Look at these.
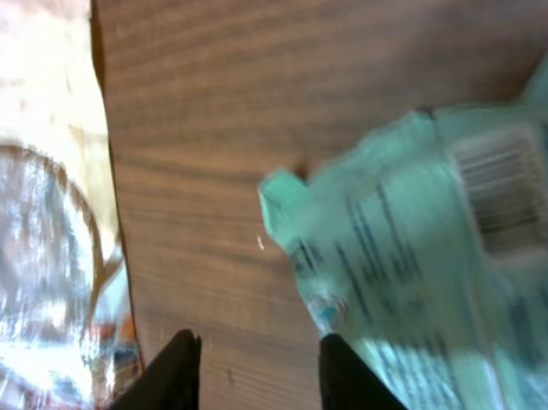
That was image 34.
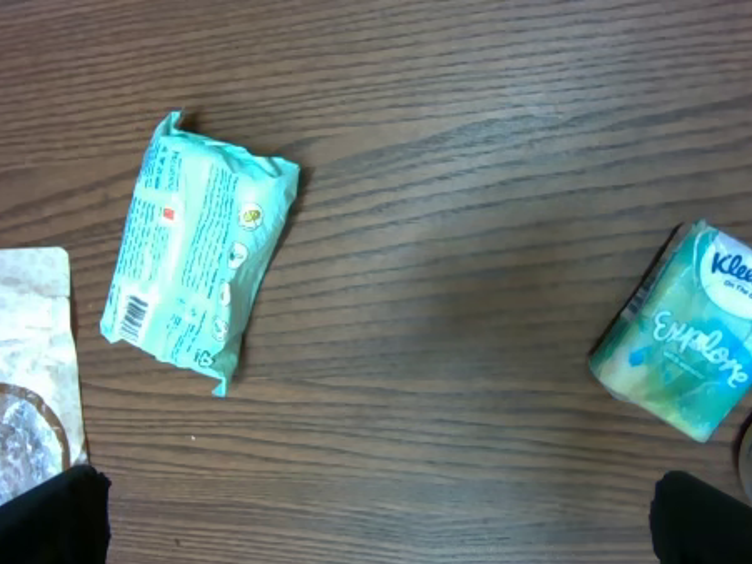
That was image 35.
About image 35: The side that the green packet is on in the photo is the left.
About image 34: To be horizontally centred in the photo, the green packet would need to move left.
